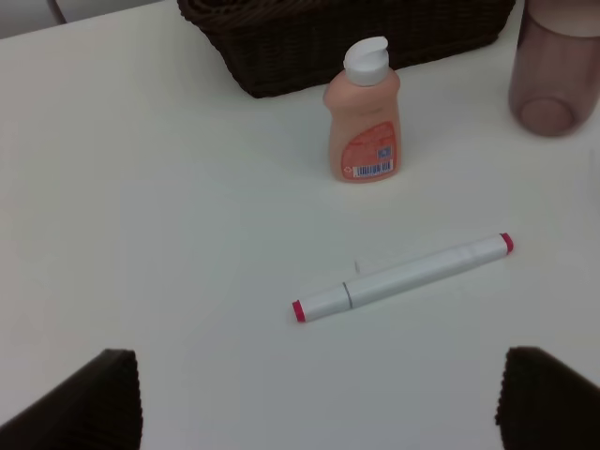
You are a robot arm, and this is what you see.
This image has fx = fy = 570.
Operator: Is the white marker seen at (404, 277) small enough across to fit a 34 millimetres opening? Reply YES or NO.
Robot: YES
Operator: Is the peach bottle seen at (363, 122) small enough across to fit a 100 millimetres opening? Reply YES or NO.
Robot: YES
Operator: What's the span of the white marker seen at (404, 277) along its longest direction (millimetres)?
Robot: Approximately 156 millimetres
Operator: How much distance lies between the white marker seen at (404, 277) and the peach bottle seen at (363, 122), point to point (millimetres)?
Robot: Approximately 111 millimetres
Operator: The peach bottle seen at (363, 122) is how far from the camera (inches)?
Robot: Approximately 15.6 inches
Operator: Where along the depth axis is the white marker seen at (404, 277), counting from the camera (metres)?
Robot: Approximately 0.384 metres
